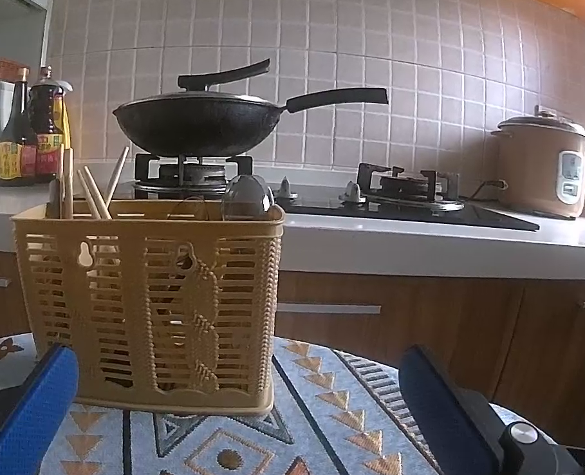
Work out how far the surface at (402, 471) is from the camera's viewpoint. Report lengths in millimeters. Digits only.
219

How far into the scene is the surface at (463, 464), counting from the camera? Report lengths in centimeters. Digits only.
6.9

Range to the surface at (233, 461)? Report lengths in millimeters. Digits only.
222

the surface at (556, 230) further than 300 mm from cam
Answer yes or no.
Yes.

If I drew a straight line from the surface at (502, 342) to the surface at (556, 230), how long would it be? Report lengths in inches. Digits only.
9.9

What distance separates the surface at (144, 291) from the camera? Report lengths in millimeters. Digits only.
237

